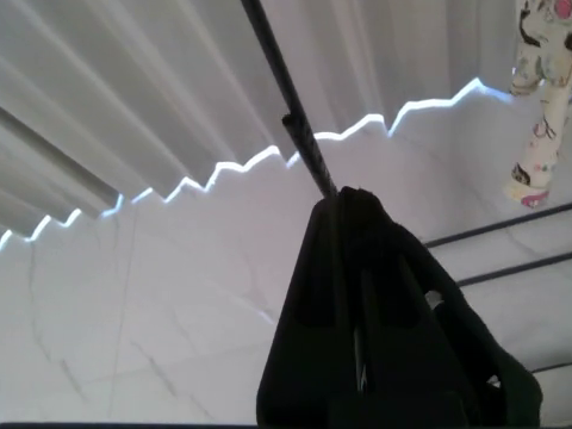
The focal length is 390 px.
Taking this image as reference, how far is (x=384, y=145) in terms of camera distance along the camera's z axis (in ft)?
4.415

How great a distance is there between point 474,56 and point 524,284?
758 mm

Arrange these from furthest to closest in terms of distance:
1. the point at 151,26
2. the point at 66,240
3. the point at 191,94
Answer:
the point at 66,240 > the point at 191,94 > the point at 151,26

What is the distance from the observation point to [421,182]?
123.8 centimetres

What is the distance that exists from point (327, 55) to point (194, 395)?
1.122 m

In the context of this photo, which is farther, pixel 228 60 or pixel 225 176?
pixel 225 176

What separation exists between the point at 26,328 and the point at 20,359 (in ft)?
0.364

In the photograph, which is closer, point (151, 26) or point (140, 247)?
point (151, 26)

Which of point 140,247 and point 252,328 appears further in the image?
point 140,247

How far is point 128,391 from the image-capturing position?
1190 mm

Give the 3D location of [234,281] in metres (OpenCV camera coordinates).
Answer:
(-0.168, 0.222, 1.276)

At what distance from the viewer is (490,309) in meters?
0.986

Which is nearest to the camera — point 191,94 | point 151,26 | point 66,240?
point 151,26

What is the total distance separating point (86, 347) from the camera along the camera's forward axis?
1.313 meters

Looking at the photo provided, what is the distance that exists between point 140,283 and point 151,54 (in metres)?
0.760

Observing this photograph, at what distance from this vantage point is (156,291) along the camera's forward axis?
134.7 centimetres

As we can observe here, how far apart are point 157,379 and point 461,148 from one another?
121.3cm

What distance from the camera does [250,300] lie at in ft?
4.017

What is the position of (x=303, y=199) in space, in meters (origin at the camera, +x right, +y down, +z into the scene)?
(0.062, -0.051, 1.349)

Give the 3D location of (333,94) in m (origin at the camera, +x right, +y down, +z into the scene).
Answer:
(0.170, -0.428, 1.375)

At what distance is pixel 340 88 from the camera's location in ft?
4.473

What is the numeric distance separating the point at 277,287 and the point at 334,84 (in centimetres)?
72.5

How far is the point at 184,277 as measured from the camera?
1.342 m
